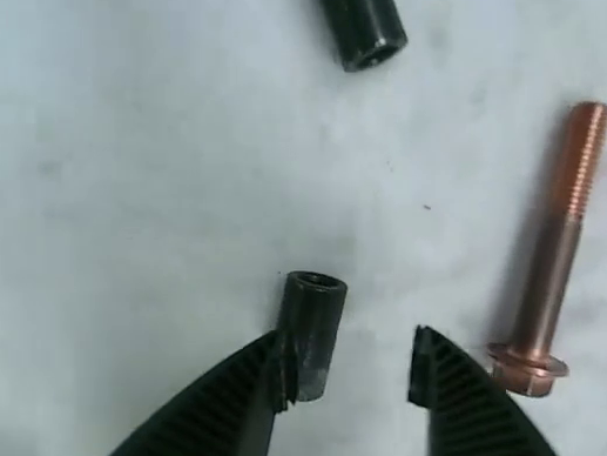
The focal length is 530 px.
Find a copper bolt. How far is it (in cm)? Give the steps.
Location: (554, 255)
Edge pixels: (522, 394), (570, 110)
Size in pixels = √((570 − 522)² + (394 − 110)²) = 288 px
Physical size ≈ 7.0 cm
Distance from the camera = focal length × physical size ÷ size in pixels = 530 × 7.0 ÷ 288 = 12.9 cm
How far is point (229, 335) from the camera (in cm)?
16.1
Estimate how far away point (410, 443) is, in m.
0.15
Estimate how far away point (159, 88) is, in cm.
15.5
